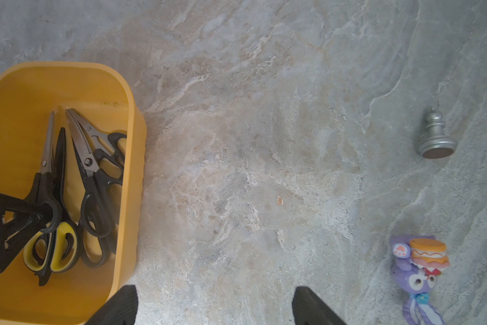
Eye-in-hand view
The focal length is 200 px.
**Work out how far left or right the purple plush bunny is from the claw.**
Right 20.8 centimeters

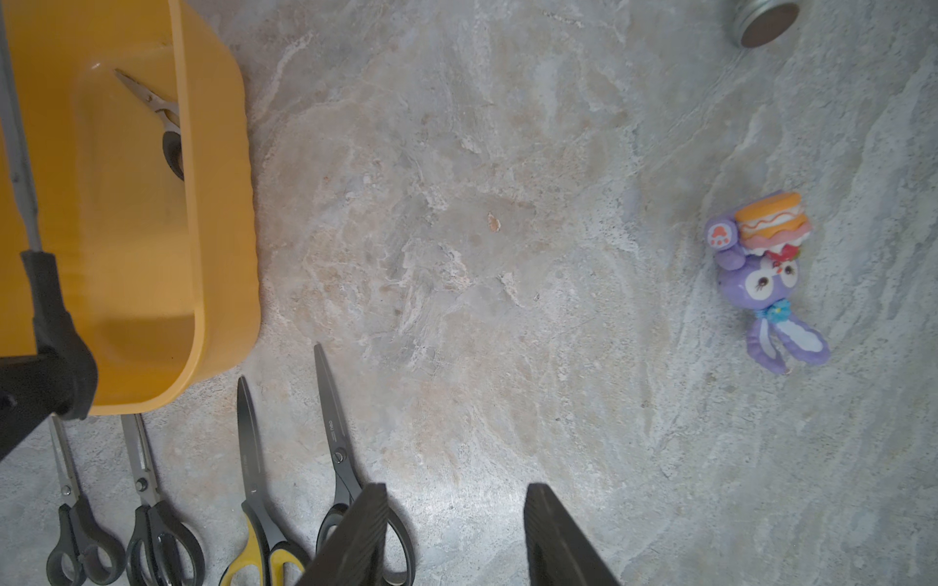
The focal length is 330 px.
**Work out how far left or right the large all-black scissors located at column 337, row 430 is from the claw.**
Left 8.6 centimeters

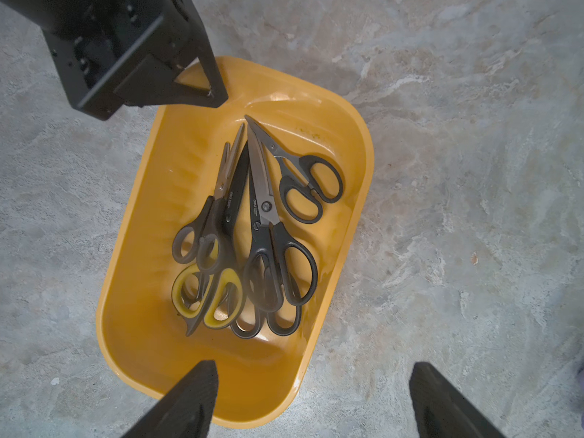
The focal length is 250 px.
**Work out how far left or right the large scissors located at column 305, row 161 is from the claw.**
Left 1.0 centimeters

